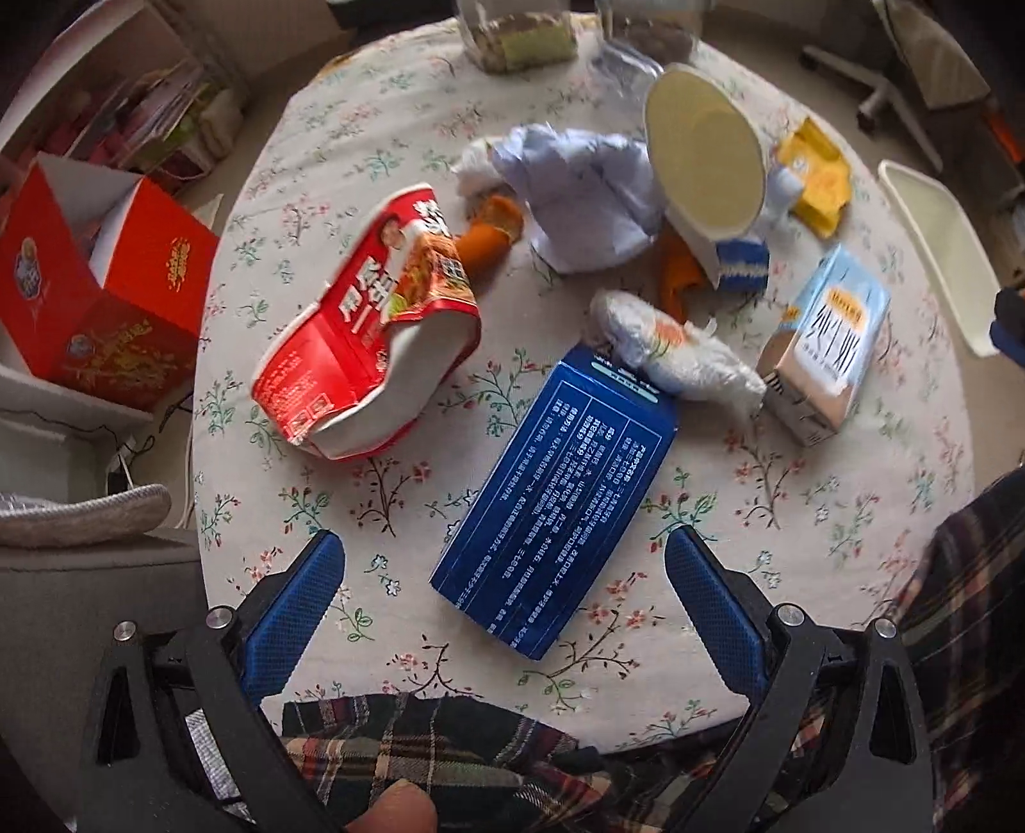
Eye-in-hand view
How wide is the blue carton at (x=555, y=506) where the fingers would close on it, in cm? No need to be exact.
6

